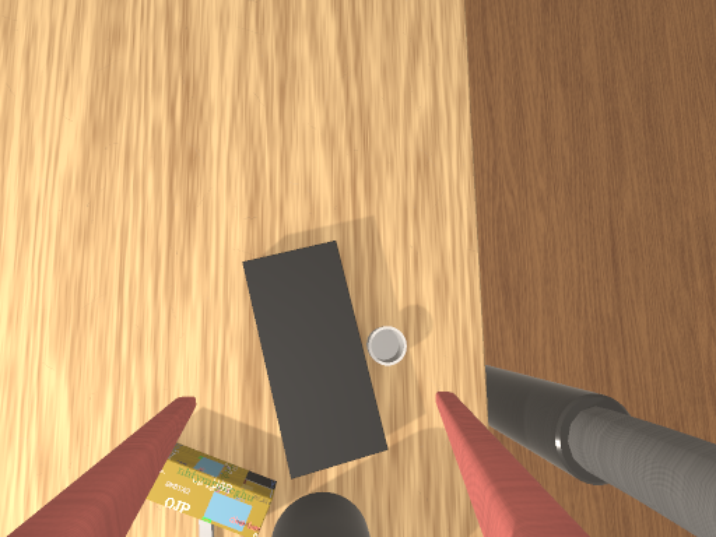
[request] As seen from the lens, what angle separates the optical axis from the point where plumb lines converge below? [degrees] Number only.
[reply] 9
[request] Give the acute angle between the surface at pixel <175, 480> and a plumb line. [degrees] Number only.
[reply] 90
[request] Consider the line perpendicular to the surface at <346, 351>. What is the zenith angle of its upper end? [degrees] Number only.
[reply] 0
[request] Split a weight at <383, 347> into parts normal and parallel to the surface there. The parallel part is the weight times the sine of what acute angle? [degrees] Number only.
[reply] 0
